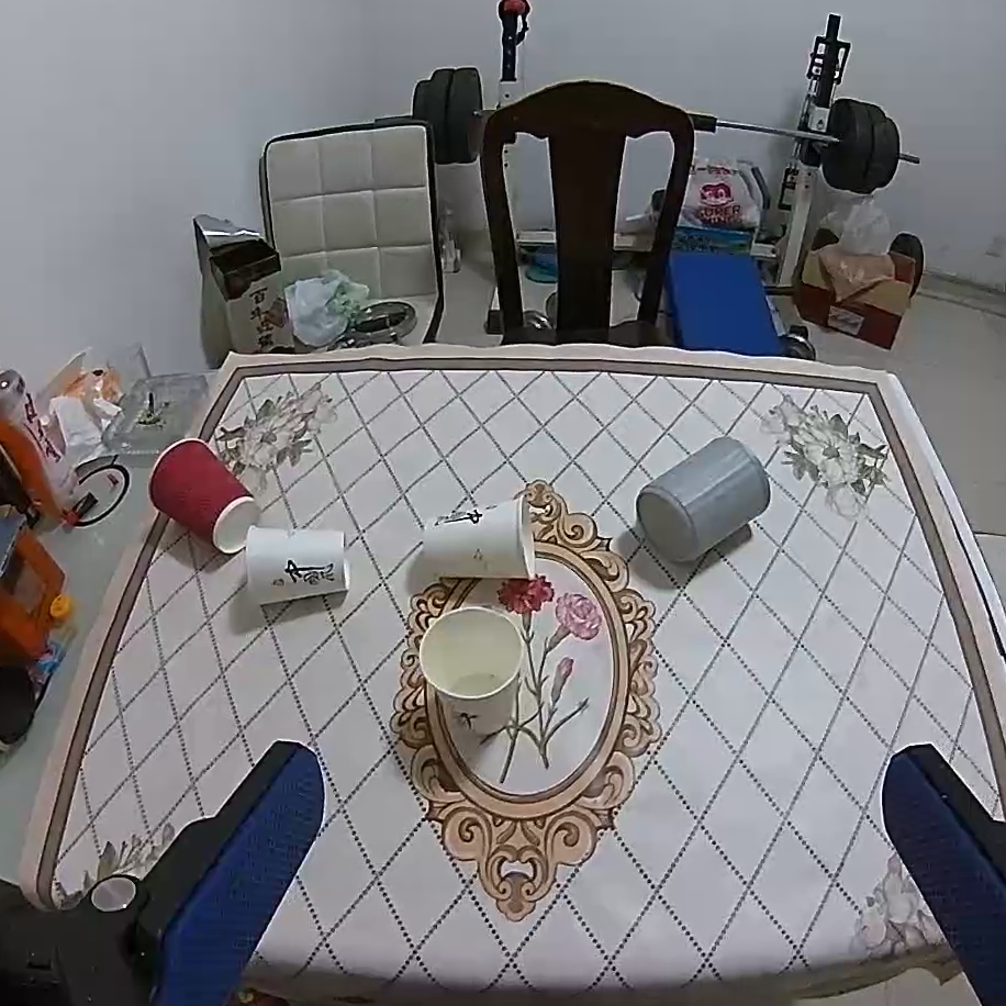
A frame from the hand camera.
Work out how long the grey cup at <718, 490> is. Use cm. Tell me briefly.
I'd guess 12.6 centimeters.
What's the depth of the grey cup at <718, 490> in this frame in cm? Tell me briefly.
I'd say 59.3 centimeters.
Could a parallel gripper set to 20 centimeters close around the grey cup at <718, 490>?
Yes.
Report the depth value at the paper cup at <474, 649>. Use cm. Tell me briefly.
47.4 centimeters or so.
